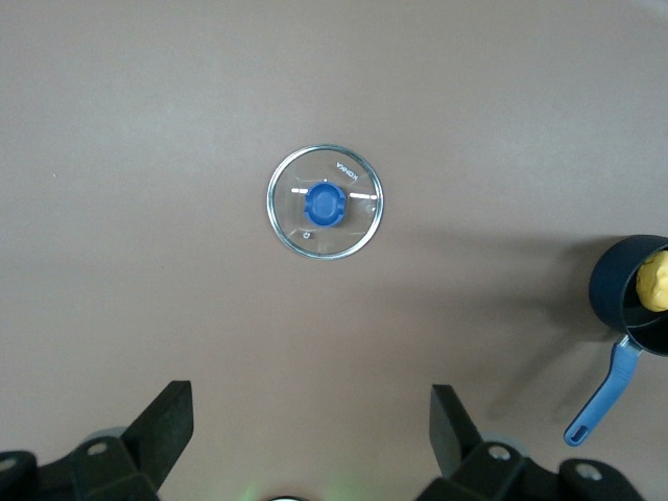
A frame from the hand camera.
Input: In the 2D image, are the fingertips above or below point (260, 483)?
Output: above
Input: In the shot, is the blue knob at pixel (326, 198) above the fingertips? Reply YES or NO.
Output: YES
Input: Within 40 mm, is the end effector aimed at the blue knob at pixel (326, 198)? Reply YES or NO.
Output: NO
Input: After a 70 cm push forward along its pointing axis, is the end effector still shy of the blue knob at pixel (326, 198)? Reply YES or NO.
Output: NO
